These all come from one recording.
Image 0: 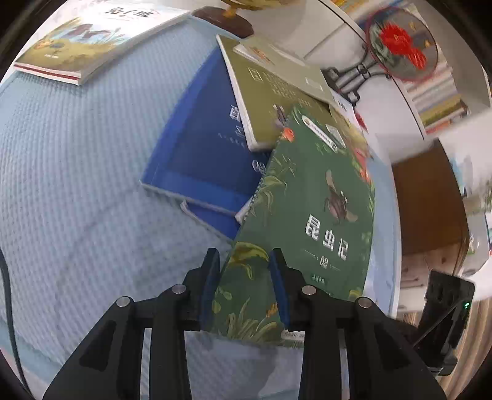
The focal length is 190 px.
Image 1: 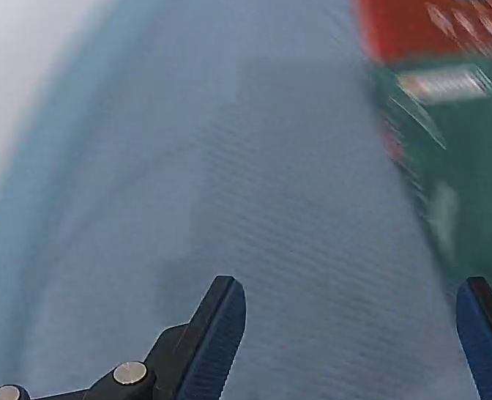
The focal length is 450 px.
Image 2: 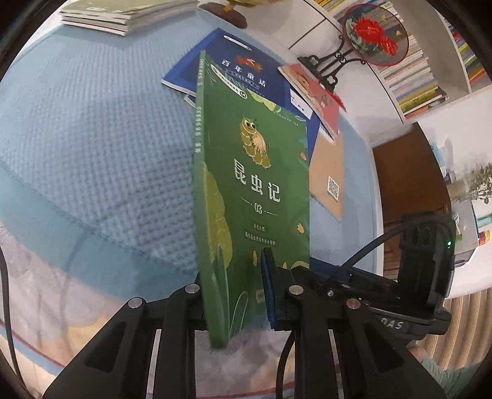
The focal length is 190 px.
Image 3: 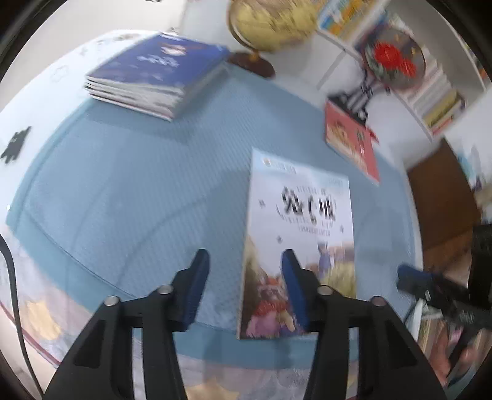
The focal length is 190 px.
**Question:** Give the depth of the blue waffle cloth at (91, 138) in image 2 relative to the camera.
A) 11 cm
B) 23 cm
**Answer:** A)

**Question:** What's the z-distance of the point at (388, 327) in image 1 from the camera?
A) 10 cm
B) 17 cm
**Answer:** B)

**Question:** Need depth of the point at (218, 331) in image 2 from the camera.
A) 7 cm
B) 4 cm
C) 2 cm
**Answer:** A)

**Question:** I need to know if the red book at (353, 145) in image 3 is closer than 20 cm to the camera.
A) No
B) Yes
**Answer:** A)

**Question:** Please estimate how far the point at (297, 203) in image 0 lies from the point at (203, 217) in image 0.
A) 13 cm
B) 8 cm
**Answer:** B)

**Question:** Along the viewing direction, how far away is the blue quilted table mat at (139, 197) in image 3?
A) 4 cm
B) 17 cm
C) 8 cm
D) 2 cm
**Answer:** B)

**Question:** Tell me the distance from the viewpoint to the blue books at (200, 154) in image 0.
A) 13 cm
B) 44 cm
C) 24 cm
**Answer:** A)

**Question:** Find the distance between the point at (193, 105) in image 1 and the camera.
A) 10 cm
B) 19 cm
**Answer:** B)

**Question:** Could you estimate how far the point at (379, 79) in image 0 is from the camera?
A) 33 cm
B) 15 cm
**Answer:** A)

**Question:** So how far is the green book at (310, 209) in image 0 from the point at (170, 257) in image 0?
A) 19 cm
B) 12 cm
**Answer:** B)

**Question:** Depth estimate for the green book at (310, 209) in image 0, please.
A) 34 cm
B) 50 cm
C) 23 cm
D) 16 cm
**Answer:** D)

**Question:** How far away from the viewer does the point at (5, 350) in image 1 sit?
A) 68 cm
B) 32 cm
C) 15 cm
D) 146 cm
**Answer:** C)

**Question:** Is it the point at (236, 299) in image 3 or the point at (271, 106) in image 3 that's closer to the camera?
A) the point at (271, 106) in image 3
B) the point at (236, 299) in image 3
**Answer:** B)

